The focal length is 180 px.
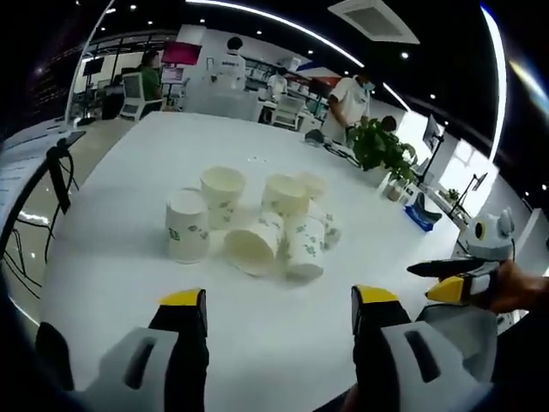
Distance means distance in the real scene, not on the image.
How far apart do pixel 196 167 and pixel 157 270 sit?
29.5cm

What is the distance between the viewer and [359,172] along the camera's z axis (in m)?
0.92

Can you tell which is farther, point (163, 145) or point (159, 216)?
point (163, 145)

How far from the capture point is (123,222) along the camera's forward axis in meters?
0.22

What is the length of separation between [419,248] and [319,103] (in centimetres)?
397.7

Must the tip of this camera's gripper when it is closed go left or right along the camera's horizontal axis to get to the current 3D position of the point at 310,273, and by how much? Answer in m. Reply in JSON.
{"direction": "right", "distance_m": 0.049}

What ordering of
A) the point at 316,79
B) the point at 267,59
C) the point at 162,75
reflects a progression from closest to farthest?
the point at 162,75 → the point at 316,79 → the point at 267,59

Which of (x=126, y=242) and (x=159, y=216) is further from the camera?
(x=159, y=216)

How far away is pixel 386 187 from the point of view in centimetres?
79.4

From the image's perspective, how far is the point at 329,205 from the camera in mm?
486

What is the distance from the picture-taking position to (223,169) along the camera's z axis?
28.3cm

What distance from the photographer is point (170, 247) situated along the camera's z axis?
0.20 metres

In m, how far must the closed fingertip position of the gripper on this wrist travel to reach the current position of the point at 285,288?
0.14

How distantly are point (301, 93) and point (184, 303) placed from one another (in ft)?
18.99

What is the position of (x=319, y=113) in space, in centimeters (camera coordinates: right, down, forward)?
(96.1, -214.1, 377.8)

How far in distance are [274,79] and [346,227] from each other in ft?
13.41

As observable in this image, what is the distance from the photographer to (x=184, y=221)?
0.18m

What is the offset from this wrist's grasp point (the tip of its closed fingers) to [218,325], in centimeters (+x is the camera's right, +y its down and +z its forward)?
(-6.7, 8.9, 4.5)

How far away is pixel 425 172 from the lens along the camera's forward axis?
163.4 centimetres

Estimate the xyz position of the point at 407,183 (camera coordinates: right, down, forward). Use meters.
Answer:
(0.632, -0.109, 0.717)

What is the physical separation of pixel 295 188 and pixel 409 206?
2.305 ft

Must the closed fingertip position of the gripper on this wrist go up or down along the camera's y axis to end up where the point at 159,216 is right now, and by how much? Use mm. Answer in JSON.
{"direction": "up", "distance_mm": 31}

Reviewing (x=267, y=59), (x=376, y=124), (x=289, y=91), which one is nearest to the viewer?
(x=376, y=124)

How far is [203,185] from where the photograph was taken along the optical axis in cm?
24.0

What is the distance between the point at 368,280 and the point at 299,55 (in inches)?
235.02

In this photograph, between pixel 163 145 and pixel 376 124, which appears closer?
pixel 163 145

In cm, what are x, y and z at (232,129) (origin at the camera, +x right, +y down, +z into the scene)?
(-21.8, -35.9, 78.3)
